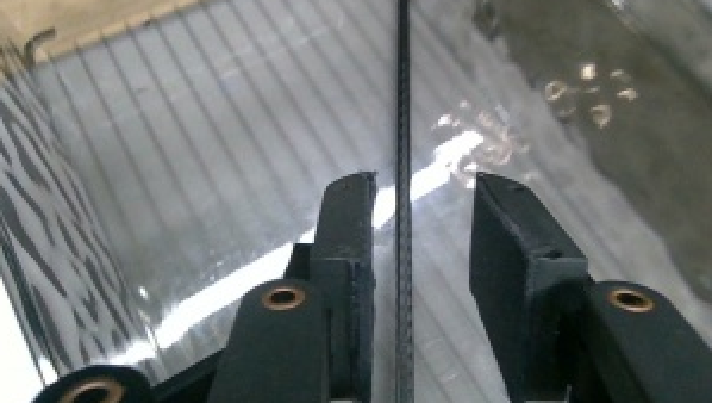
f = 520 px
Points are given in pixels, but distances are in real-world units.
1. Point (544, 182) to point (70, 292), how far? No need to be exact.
Best guess: 0.16 m.
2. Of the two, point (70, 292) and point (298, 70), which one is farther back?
Farther: point (298, 70)
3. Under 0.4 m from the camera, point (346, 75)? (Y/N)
Y
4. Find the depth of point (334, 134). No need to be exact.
Its depth is about 0.20 m.
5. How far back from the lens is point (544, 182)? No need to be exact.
The depth is 0.19 m.
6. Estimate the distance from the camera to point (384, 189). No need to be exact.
Roughly 0.19 m.
